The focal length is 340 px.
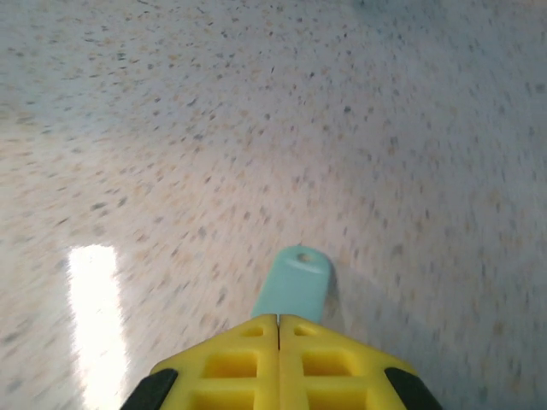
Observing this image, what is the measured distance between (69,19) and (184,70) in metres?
0.077

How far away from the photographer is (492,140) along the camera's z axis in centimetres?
16.2

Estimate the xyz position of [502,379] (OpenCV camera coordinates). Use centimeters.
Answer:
(8.4, 6.3, 12.2)

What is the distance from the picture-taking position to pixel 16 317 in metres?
0.126

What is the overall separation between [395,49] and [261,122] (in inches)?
3.49

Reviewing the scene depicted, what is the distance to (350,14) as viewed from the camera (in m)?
0.193

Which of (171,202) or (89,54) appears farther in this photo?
(89,54)

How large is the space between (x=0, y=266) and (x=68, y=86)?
9.2 cm

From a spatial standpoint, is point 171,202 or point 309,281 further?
point 171,202

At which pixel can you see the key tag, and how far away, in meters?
(292, 286), 0.119 meters

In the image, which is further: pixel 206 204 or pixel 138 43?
pixel 138 43

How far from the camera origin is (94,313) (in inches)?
4.99

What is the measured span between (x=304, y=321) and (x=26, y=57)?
0.648ft

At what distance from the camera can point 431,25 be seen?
191mm

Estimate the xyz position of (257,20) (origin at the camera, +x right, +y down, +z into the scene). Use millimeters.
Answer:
(-10, -107, 189)

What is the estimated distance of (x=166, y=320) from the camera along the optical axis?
0.127m

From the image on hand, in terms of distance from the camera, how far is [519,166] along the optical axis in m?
0.156

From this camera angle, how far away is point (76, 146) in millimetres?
155
